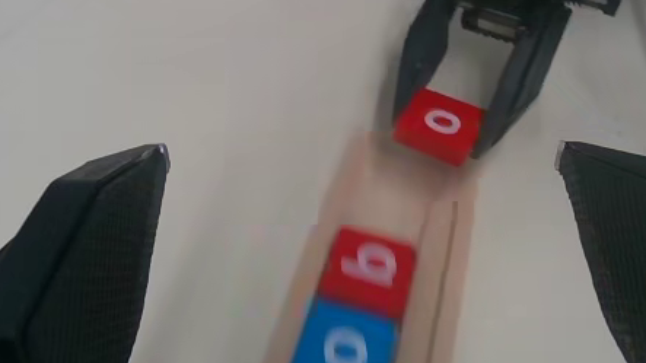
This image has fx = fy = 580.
**Please state how far the blue tile at (344, 354) has to travel left/right, up/down and forward/back, in directions relative to the camera, to get to the long pale wooden tray at (391, 191). (in centimeters) Use signs: + is right and down and forward.**
[2.3, -4.8, 5.8]

**In the camera image, is the long pale wooden tray at (391, 191) up or down from the red tile at (371, 267)?**
up

**Looking at this image, is the red tile at (371, 267) narrow enough for a gripper whose fingers open to 2 cm?**
No

